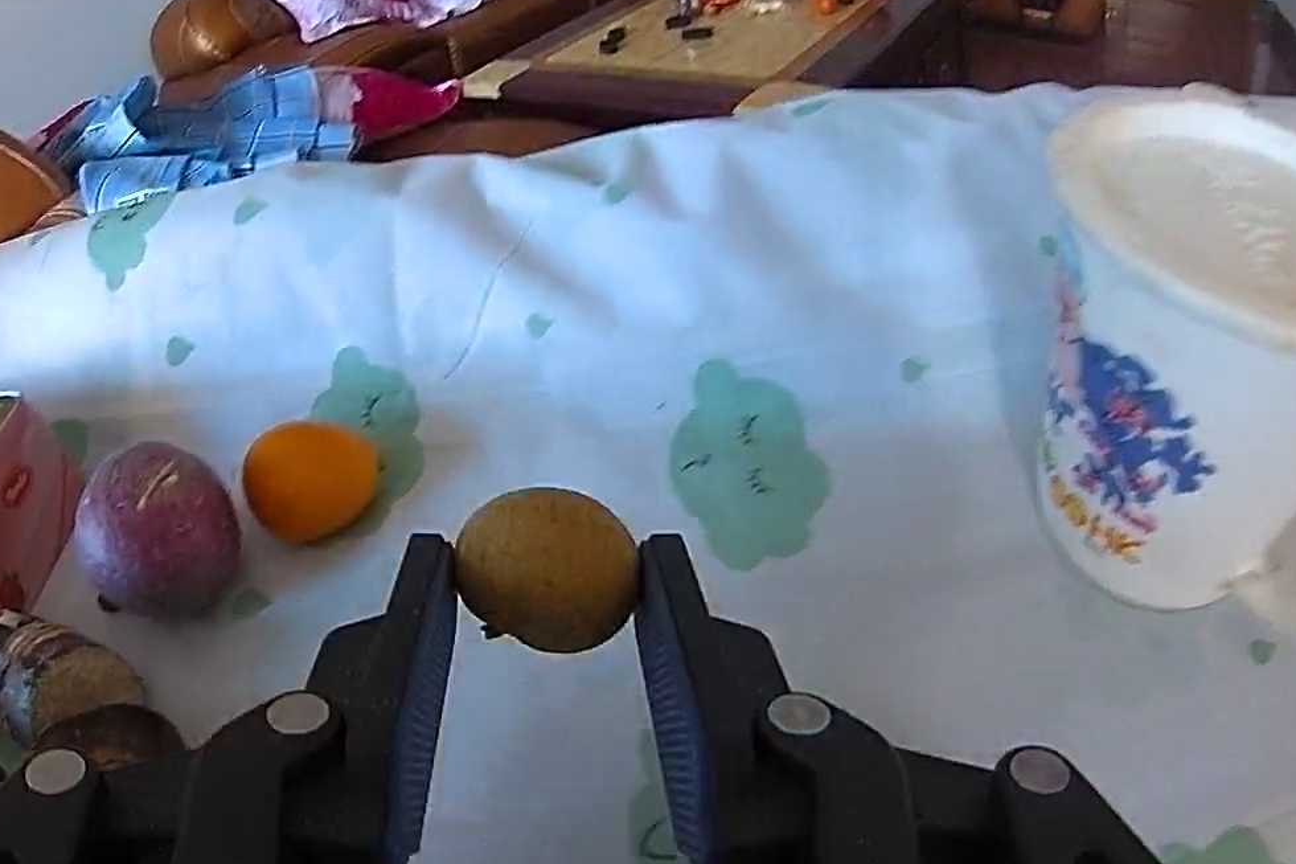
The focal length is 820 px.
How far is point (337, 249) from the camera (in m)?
0.277
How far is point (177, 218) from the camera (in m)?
0.301
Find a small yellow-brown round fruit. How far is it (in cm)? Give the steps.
Position in the image: (546, 586)
Opposite edges: (454, 570), (640, 570)
Apparent span = 640 − 454 = 186 px
Real span ≈ 2.7 cm
Distance from the camera = focal length × real span ÷ apparent span = 820 × 2.7 ÷ 186 = 11.9 cm
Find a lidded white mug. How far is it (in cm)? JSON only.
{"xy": [1231, 365], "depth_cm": 10.5}
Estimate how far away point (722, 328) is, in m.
0.239
